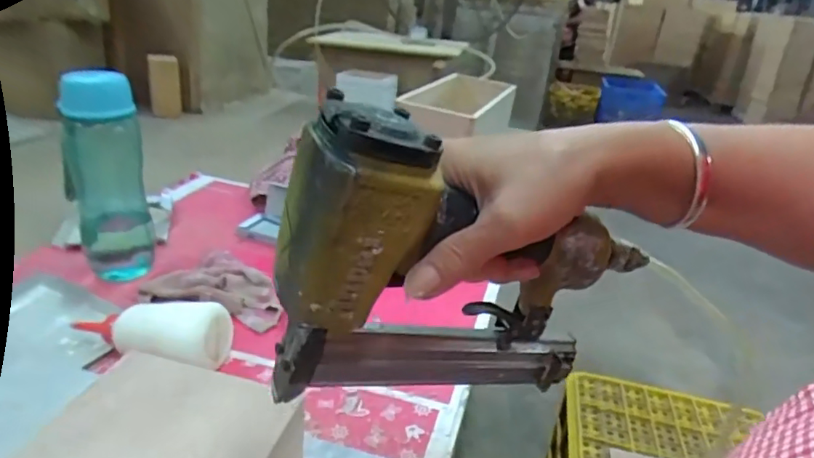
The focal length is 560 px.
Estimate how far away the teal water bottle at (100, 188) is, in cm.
63.6
